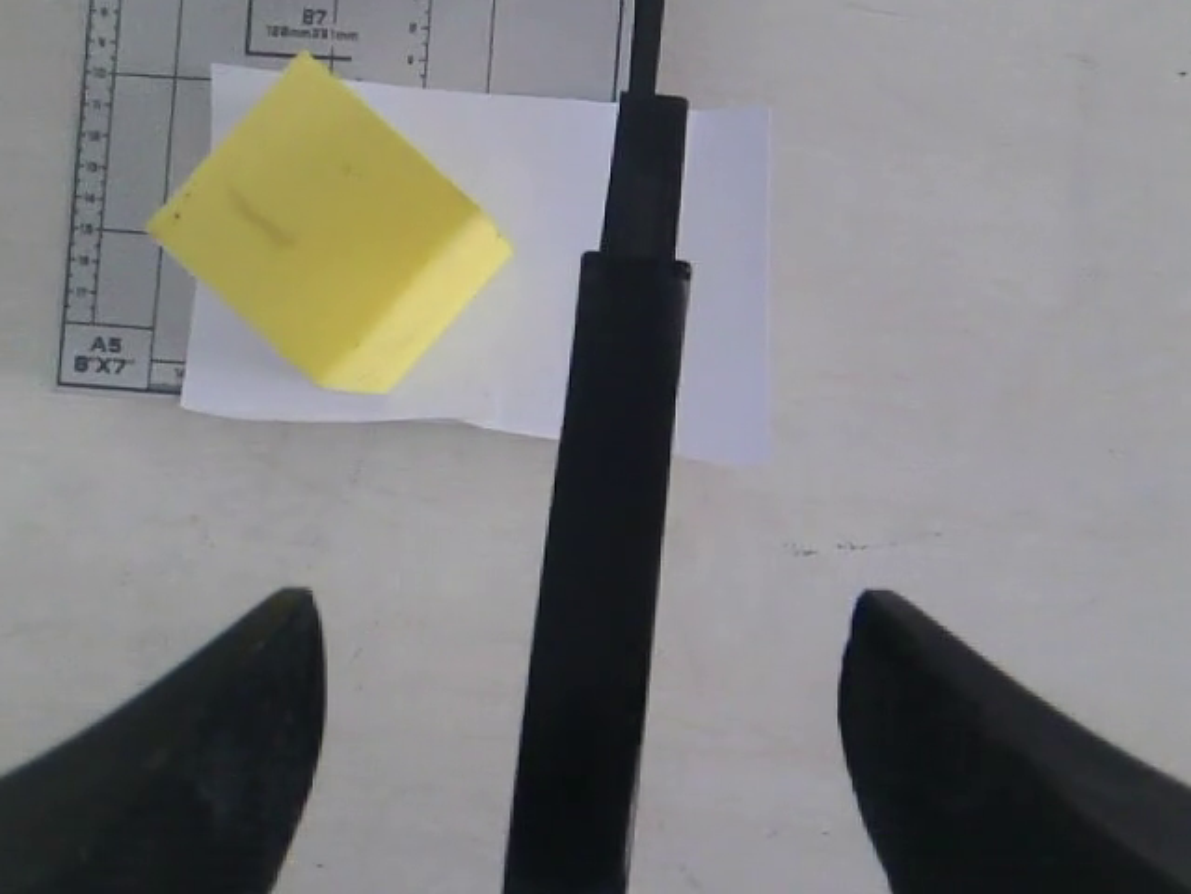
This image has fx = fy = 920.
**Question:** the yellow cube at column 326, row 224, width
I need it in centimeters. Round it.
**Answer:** approximately 8 centimeters

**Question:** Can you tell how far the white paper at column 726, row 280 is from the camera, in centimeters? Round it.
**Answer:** approximately 28 centimeters

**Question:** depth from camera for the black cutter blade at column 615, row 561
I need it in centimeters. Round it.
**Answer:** approximately 14 centimeters

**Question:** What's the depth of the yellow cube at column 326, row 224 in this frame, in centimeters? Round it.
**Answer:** approximately 23 centimeters

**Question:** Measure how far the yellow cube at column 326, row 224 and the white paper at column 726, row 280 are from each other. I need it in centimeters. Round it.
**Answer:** approximately 12 centimeters

